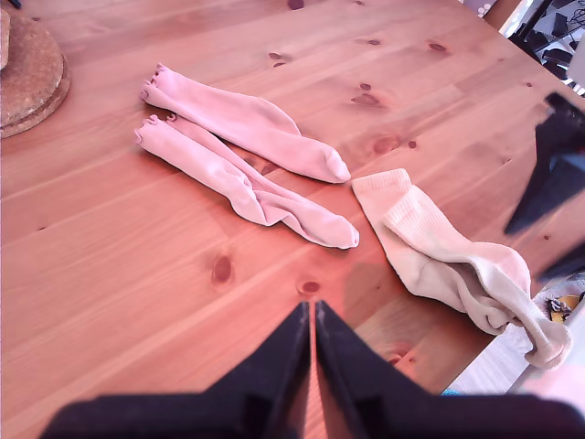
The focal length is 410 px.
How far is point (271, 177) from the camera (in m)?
0.450
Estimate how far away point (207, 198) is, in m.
0.419
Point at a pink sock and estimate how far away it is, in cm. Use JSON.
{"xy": [259, 200], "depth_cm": 41.4}
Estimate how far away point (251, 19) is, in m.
0.591
